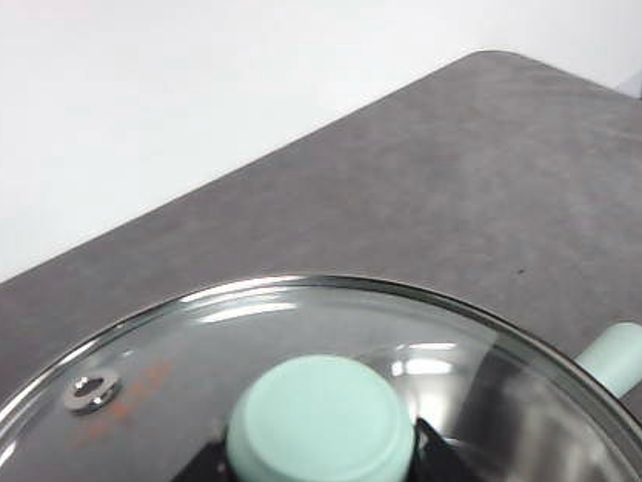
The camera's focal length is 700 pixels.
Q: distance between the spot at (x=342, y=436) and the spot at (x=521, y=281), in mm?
516 mm

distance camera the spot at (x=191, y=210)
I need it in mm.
653 mm

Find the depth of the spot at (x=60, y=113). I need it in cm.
54.7 cm

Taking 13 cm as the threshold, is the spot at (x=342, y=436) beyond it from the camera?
No

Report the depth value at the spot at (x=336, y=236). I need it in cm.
63.0 cm

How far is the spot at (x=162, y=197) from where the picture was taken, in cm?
65.8 cm

